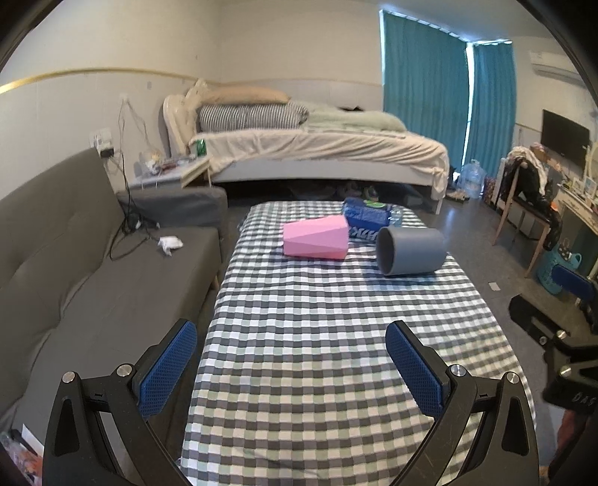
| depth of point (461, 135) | 247.6 centimeters. |
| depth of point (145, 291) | 57.8 centimeters. |
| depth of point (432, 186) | 150.8 centimeters. |
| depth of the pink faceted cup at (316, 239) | 33.1 centimeters. |
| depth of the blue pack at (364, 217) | 37.1 centimeters. |
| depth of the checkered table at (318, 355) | 22.4 centimeters. |
